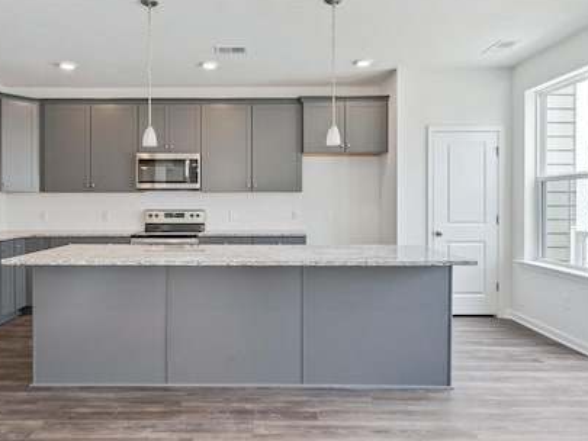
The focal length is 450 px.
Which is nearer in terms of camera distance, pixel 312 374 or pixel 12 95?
pixel 312 374

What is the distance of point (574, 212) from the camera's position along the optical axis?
14.3 feet

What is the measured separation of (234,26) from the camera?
3.53 metres

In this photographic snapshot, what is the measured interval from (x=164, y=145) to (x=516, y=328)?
13.6ft

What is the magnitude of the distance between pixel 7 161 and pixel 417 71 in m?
4.51

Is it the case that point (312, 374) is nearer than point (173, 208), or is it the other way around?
point (312, 374)

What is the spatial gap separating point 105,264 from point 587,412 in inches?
117

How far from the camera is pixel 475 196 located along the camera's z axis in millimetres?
4957

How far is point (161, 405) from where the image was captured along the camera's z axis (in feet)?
8.93

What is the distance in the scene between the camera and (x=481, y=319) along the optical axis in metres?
4.95

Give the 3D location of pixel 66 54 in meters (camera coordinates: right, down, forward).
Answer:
(-2.16, -1.57, 4.06)

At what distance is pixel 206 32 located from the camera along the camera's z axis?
3.63 meters

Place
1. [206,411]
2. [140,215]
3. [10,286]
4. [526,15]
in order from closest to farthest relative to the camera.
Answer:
1. [206,411]
2. [526,15]
3. [10,286]
4. [140,215]

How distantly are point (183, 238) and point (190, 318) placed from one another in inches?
84.1

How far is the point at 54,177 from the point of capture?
5.05m

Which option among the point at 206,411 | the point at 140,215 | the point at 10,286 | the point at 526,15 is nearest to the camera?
the point at 206,411

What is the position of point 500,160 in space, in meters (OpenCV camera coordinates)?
(2.15, -0.64, 4.93)

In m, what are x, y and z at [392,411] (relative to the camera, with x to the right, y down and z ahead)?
(0.57, 1.12, 2.76)

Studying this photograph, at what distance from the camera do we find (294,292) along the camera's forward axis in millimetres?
3051

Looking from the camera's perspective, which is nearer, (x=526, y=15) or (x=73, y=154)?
(x=526, y=15)

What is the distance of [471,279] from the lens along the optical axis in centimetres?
503

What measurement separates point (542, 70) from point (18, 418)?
501cm

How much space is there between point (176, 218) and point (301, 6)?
3.02 metres
